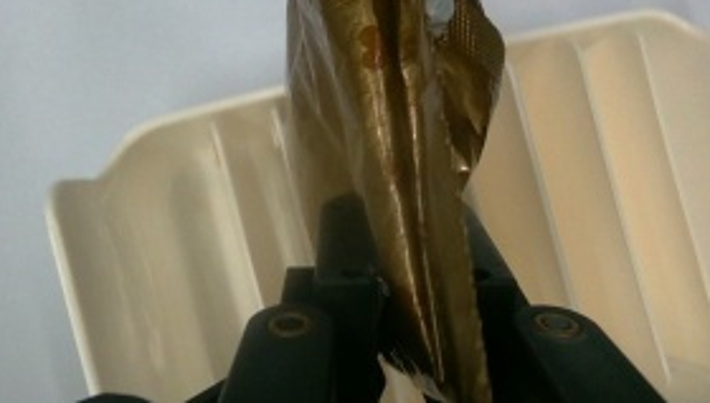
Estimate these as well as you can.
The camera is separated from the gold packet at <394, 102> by 7.7 centimetres.
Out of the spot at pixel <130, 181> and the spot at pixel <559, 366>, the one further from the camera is the spot at pixel <130, 181>.
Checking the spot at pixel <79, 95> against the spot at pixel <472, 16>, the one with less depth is the spot at pixel <472, 16>.
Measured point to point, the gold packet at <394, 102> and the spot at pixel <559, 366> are 4.0 centimetres apart.
